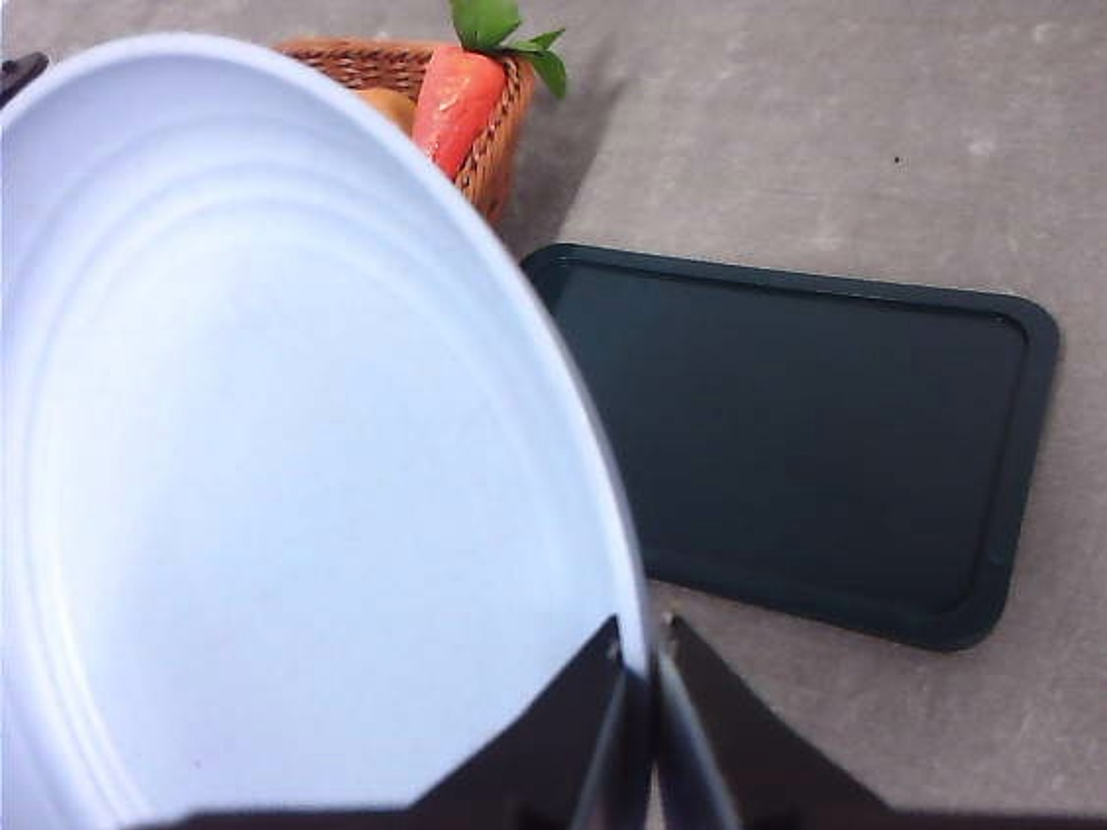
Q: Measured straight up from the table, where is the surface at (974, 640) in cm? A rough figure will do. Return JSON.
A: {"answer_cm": 0}
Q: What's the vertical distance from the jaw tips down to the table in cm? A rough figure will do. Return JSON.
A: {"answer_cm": 23}
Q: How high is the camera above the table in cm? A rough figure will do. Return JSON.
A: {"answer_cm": 35}
